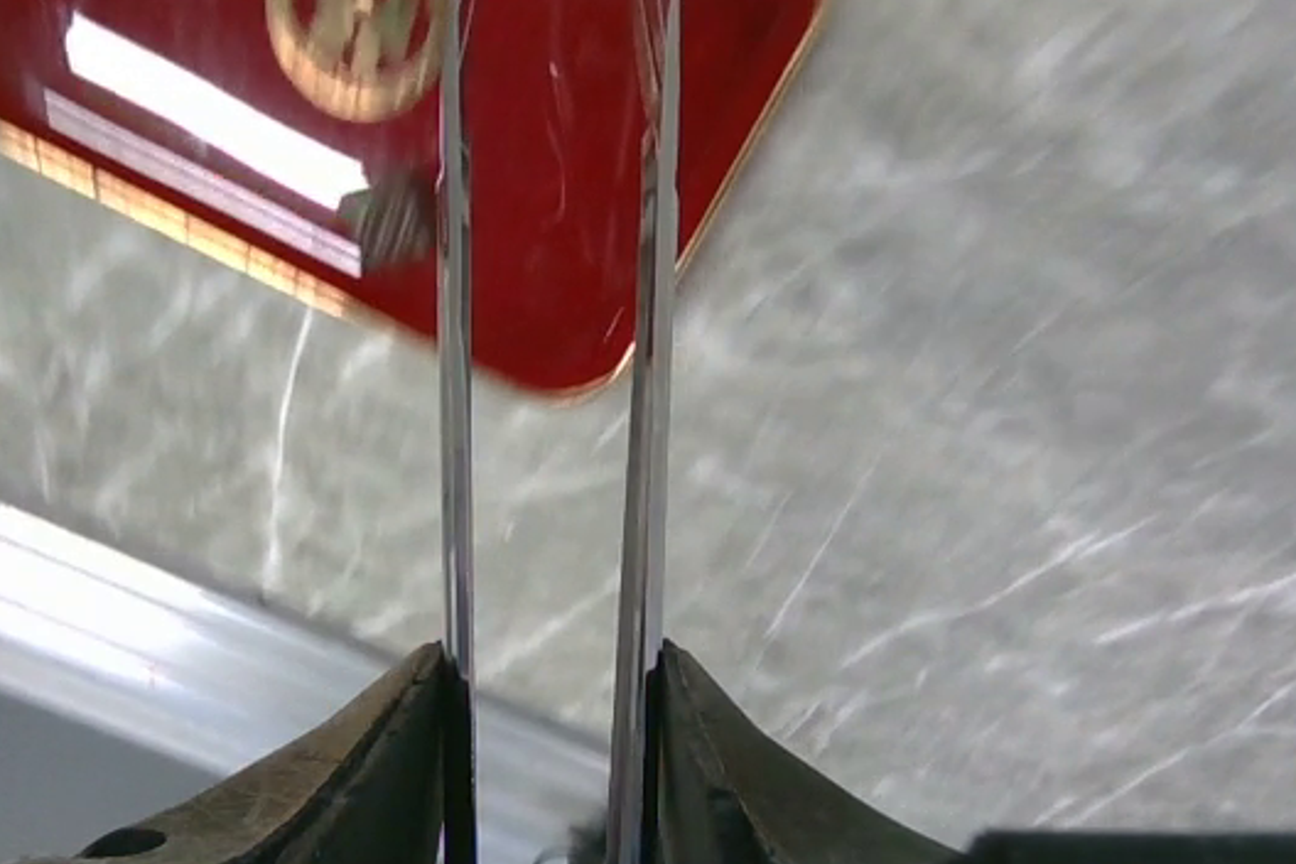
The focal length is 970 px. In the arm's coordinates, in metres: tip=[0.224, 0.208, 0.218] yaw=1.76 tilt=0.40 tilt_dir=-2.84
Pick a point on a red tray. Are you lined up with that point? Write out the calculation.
Red tray: pixel (177, 92)
Where the gripper would land: (603, 327)
Error right in the image ≈ -0.133 m
Error up in the image ≈ 0.073 m
Image right, in the arm's axes = (cos(yaw), sin(yaw)) = (cos(1.76), sin(1.76)) = (-0.188, 0.982)
Image up, in the arm's axes = (-sin(yaw), cos(yaw)) = (-0.982, -0.188)
Move = error right * image right + error up * image up = -0.133 * (-0.188, 0.982) + 0.073 * (-0.982, -0.188) = (-0.047, -0.144) m
Goal = tip + move = (0.224, 0.208) + (-0.047, -0.144) = (0.177, 0.064) m
Distance to move = sqrt((-0.047)^2 + (-0.144)^2) = 0.151 m
Lined up (within 0.02 m)? 0.151 >= 0.02, so no
